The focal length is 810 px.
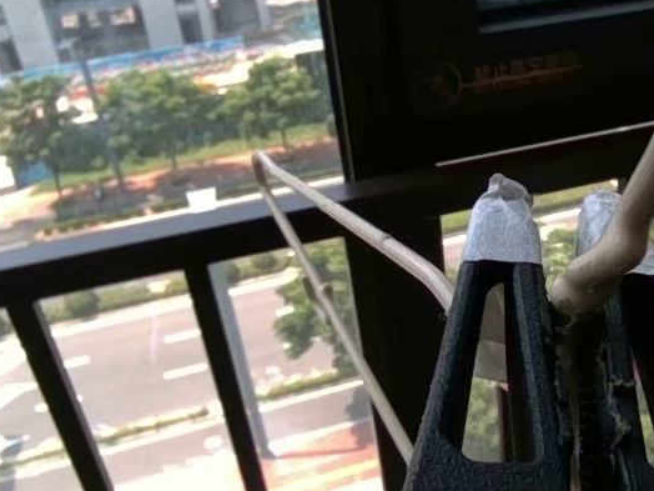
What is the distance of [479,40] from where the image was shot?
0.62m

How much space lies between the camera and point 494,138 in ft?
2.16

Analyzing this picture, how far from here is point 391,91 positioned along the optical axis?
0.63m

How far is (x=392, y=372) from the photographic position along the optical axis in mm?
755

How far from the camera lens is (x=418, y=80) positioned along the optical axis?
62.8 centimetres

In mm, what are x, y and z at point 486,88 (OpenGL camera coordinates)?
(129, 126, -635)

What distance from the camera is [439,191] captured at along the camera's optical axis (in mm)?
627

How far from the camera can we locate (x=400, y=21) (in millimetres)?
604

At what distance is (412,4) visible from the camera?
0.60m

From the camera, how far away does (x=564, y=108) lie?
653 mm
